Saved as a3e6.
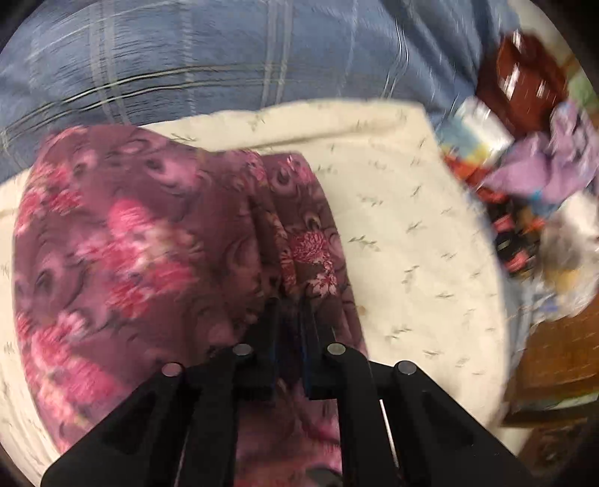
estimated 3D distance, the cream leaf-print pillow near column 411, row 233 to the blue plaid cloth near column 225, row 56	23.9 centimetres
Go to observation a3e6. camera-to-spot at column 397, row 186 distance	21.4 centimetres
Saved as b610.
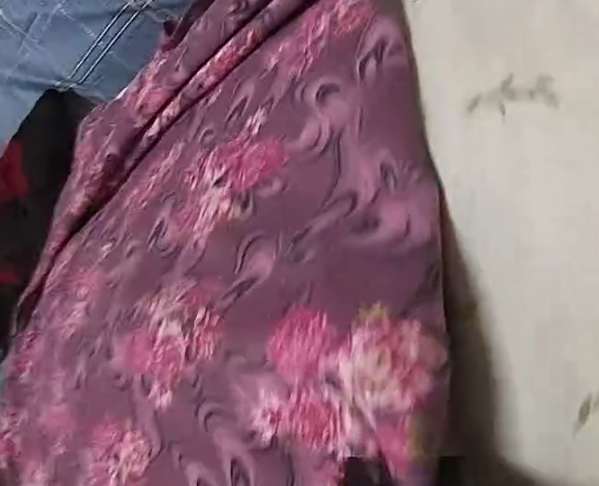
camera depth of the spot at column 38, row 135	63.4 centimetres
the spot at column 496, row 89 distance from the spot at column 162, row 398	16.0 centimetres
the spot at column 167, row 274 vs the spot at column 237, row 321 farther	the spot at column 167, row 274
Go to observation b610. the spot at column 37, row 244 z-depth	62.4 centimetres
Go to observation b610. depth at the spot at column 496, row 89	13.1 centimetres
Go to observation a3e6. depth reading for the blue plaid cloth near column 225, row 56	15.0 centimetres
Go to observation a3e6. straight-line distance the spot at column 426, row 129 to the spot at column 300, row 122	20.9 centimetres
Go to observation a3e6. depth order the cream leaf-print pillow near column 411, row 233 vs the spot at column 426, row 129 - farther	the spot at column 426, row 129
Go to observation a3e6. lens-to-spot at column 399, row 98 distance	25.2 centimetres
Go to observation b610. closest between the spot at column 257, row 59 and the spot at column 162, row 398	the spot at column 162, row 398
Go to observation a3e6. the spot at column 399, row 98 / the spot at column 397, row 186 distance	15.9 centimetres
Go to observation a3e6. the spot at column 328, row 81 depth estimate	20.7 centimetres
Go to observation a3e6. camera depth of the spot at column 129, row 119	15.5 centimetres
